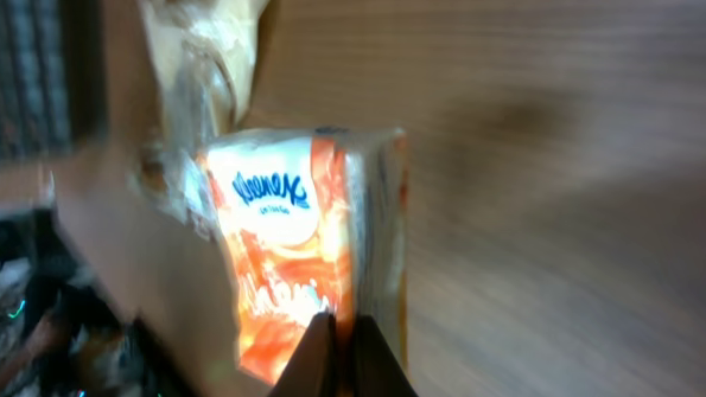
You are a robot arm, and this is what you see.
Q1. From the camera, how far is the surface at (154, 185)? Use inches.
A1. 13.6 inches

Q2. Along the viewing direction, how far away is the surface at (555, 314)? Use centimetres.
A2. 16.7 centimetres

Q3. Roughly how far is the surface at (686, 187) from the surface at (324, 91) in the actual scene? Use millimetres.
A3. 174 millimetres

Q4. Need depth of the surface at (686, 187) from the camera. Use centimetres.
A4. 13.0 centimetres

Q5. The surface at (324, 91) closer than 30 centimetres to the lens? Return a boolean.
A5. True

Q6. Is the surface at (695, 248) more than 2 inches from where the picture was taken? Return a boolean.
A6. True

